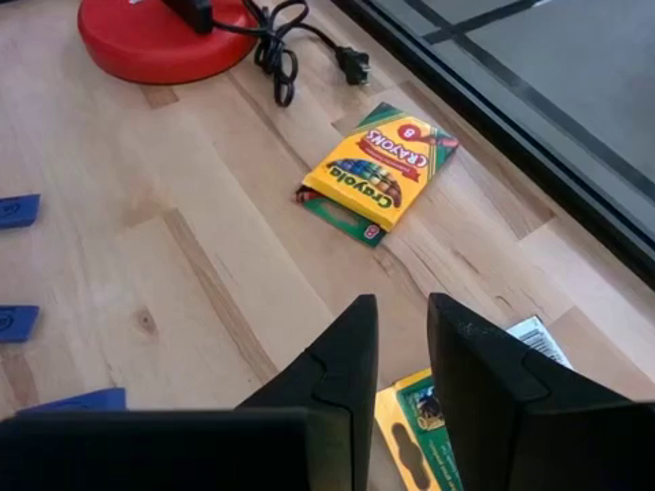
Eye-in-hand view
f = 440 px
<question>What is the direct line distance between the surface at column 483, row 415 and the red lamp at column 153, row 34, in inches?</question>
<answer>About 15.6 in.</answer>
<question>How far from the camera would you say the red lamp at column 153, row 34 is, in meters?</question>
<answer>That's 0.371 m.</answer>
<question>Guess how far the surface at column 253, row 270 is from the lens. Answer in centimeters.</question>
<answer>Somewhere near 28.5 cm.</answer>
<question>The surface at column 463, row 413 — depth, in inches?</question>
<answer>Approximately 3.2 in.</answer>
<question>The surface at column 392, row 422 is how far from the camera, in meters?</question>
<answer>The surface at column 392, row 422 sits about 0.225 m away.</answer>
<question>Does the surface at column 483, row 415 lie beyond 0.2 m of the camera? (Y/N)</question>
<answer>N</answer>
